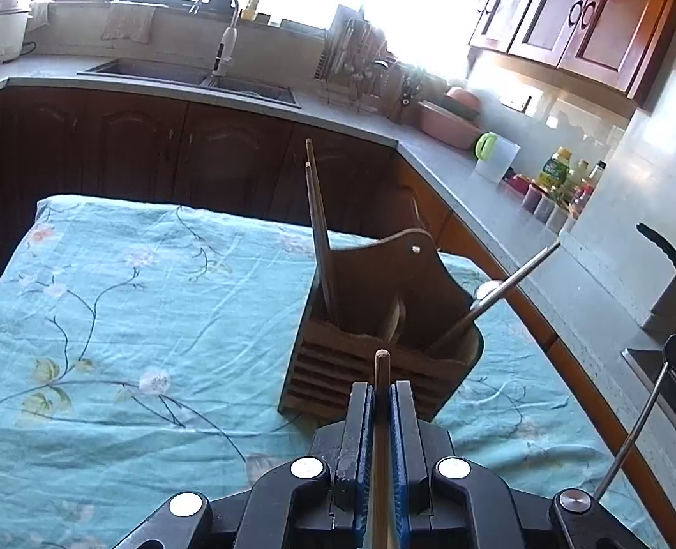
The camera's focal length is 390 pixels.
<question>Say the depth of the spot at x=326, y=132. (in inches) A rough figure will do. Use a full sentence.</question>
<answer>The camera's distance to the spot at x=326, y=132 comes out to 49 in.</answer>
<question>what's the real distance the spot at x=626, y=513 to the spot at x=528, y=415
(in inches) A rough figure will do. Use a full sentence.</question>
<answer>The real-world distance between the spot at x=626, y=513 and the spot at x=528, y=415 is approximately 8 in.</answer>
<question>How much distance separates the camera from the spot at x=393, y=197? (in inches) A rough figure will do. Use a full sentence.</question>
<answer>The estimated depth of the spot at x=393, y=197 from the camera is 50 in.</answer>
